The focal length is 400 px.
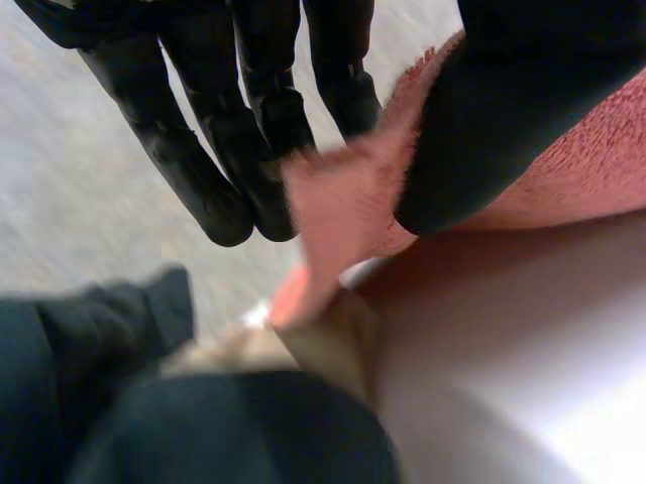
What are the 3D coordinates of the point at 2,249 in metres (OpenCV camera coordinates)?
(-0.407, 0.005, 0.497)

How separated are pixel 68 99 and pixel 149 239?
0.663ft

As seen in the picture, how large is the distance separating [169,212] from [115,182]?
0.256ft

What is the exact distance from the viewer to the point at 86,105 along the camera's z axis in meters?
0.504

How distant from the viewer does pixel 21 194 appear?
1.624 feet

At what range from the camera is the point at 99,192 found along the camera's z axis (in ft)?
1.720

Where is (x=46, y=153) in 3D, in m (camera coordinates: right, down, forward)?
(-0.351, -0.116, 0.498)

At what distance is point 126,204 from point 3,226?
0.145 meters

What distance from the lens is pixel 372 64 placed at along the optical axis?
601 mm

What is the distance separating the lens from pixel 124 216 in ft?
1.767

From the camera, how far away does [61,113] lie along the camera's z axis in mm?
496

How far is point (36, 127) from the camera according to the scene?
0.490 metres

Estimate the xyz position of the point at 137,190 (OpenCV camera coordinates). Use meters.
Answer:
(-0.254, -0.076, 0.539)

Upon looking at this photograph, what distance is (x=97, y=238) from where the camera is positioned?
531 millimetres

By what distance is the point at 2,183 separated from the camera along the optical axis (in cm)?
48.7

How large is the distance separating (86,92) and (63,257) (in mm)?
217

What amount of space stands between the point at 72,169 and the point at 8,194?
0.255 feet
